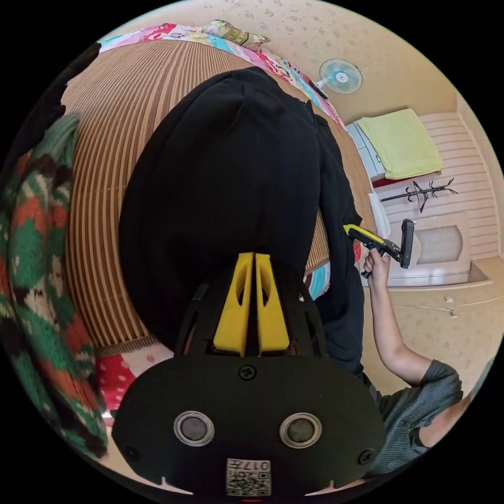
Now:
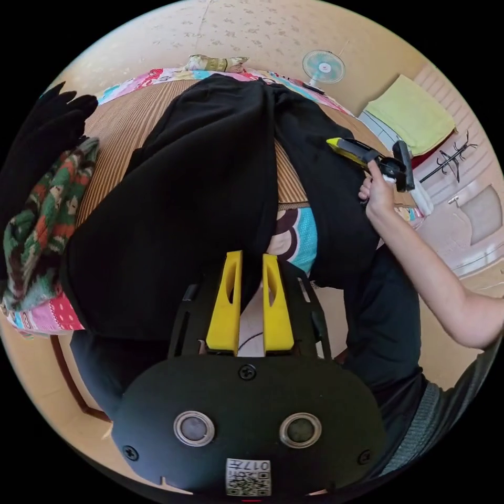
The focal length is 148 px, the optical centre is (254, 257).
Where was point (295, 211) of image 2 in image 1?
[310, 278]
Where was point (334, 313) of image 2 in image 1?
hidden
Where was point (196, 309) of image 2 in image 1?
on the gripper
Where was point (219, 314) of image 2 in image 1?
moved
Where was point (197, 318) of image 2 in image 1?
on the gripper
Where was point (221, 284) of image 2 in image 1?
moved
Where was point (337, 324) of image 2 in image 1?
hidden
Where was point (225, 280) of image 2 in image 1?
moved
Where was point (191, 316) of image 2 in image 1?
on the gripper
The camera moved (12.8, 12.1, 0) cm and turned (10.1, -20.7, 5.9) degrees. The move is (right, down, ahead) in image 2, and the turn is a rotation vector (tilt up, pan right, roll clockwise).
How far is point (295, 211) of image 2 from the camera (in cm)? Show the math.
Same point in image 1: (310, 278)
Lens distortion: small
Without the rotation = (310, 278) rotated by (-10.1, 20.7, -5.9) degrees = (394, 304)
Shift in x = 394 − 295 = 99 px
Pixels from centre = 394 − 254 = 140 px
Depth = (focal length × move right − pixels from centre × move ahead) / shift = (148 × 12.8 − 140 × 0) / 99 = (1894.4 − 0) / 99 = 1894.4 / 99 = 19.1 cm
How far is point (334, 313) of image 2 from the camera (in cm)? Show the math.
Same point in image 1: hidden, so can't triangulate
Depth ≈ 90.7 cm
